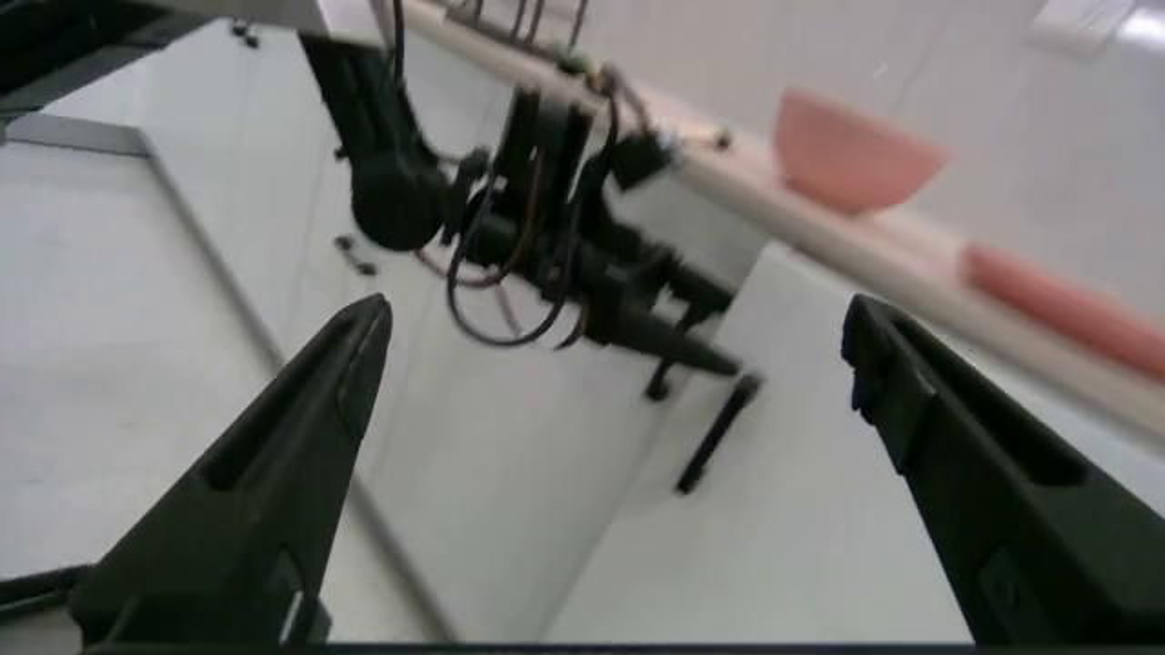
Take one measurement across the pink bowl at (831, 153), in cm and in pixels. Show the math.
Physical size ≈ 12.2 cm
Endpoints: (776, 129), (916, 191)
Size in pixels = √((916 − 776)² + (191 − 129)²) = 153 px
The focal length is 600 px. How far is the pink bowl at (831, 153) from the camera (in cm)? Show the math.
Distance = focal length × physical size ÷ size in pixels = 600 × 12.2 ÷ 153 = 47.8 cm
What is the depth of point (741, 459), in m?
0.471
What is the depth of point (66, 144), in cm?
164.1
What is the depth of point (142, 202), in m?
1.568
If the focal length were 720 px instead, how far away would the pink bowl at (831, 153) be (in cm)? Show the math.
Distance = focal length × physical size ÷ size in pixels = 720 × 12.2 ÷ 153 = 57.4 cm
